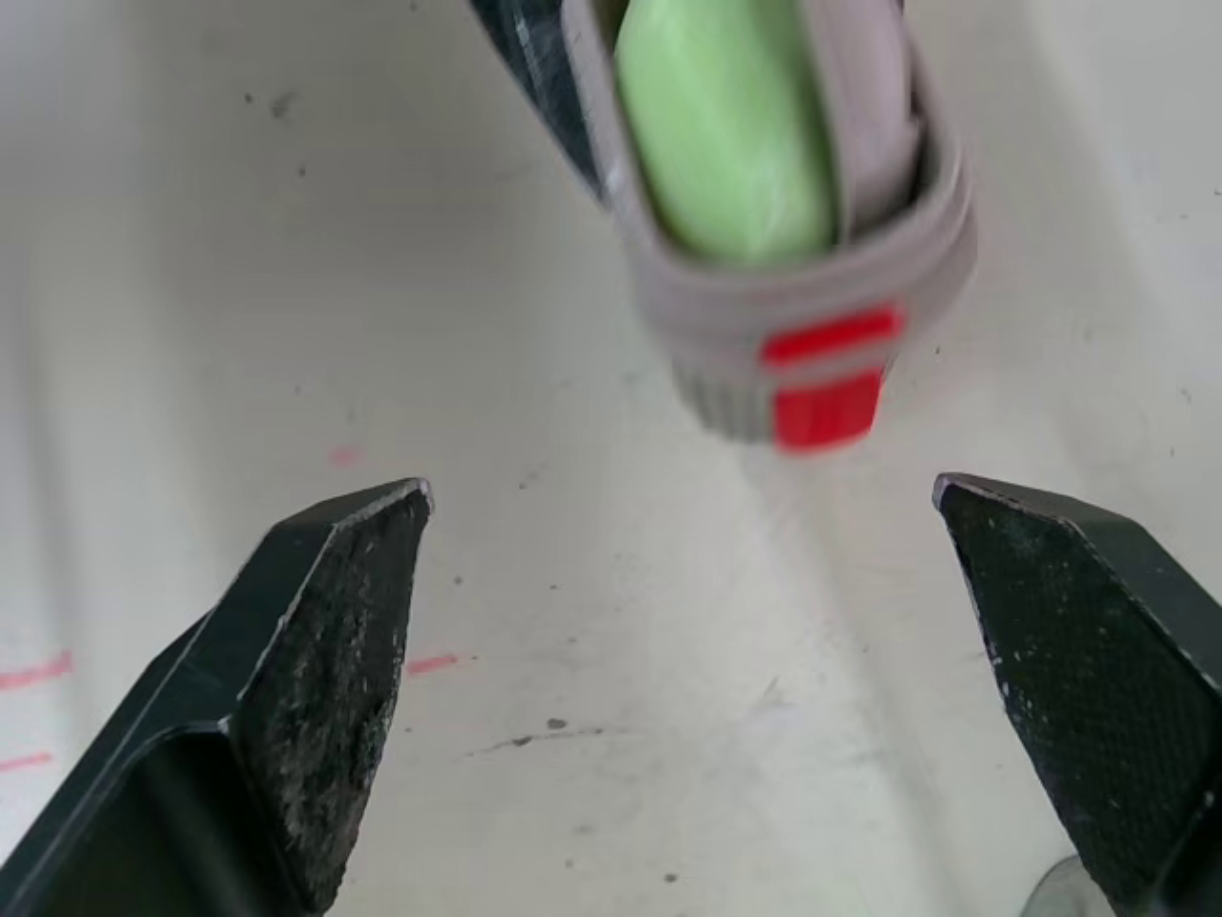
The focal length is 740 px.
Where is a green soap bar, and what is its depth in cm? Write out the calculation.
Location: (718, 96)
Endpoints: (636, 143), (820, 111)
Apparent size = sqrt((820 - 636)**2 + (143 - 111)**2) = 187 px
Real size ~ 2.2 cm
Distance = focal length * real size / apparent size = 740 * 2.2 / 187 = 8.7 cm
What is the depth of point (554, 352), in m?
0.171
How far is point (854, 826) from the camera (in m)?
0.146
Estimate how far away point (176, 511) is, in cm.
17.8
